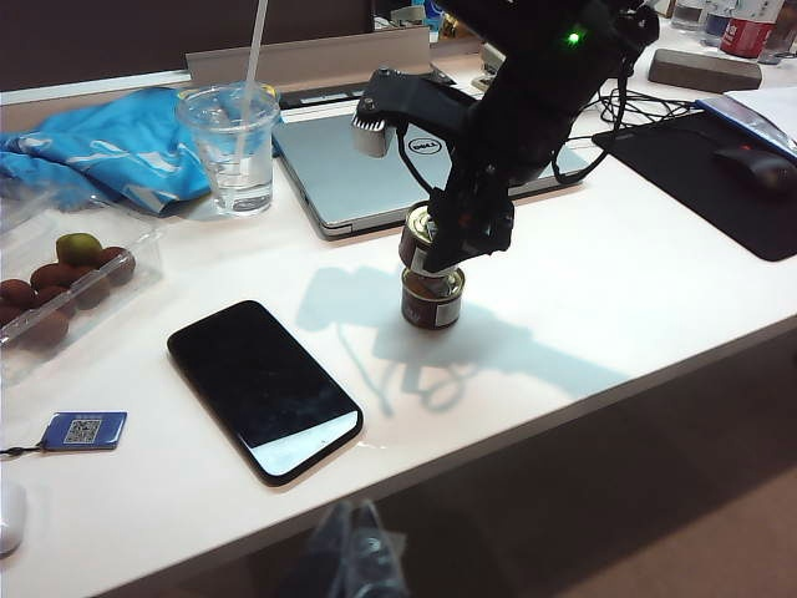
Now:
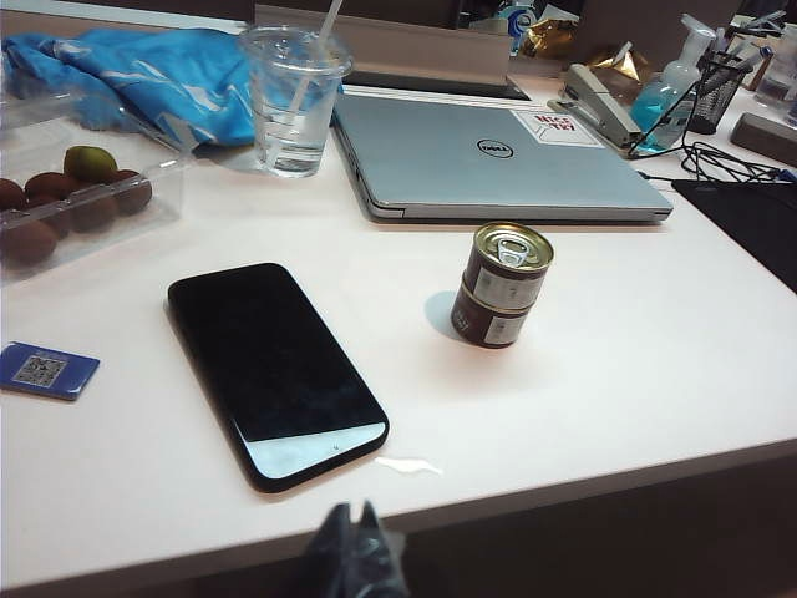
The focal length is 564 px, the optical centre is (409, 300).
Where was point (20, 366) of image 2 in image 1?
[67, 431]
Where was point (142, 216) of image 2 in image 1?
[132, 283]
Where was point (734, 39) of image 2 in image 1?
out of view
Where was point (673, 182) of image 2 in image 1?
[592, 138]
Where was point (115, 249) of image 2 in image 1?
[116, 316]
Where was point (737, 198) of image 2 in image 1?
[654, 139]
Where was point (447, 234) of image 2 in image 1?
[392, 237]
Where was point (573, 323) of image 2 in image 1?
[508, 293]
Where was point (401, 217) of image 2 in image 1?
[350, 231]
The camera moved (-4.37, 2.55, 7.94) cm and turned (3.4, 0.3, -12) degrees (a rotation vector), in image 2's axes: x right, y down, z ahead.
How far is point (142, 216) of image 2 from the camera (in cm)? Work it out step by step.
In image 1: (132, 283)
Lens distortion: small
With the camera's turn undone = (132, 283) rotated by (-3.4, -0.3, 12) degrees = (135, 259)
Parallax in y = 259 - 216 = 43 px
Pixels from centre = 259 - 300 = -41 px
Depth = (focal length * move down - pixels from centre * move ahead) / parallax = (564 * 2.55 - (-41) * 7.94) / 43 = (1438.2 - (-325.54)) / 43 = 1763.74 / 43 = 41.0 cm
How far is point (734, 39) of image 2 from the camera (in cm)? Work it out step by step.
In image 1: out of view, so can't triangulate
Depth by eye ≈ 113.7 cm
